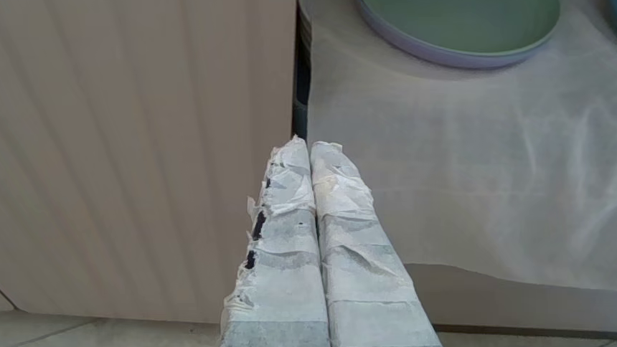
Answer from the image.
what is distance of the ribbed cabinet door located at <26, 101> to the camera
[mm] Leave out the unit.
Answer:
346
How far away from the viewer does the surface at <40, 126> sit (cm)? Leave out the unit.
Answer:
36.7
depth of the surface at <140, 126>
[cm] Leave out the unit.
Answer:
36.9
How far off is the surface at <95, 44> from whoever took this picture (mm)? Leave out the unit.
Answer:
309
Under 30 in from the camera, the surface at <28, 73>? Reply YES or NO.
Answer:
YES
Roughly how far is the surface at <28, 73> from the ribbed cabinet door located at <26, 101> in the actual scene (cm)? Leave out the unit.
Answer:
3.0
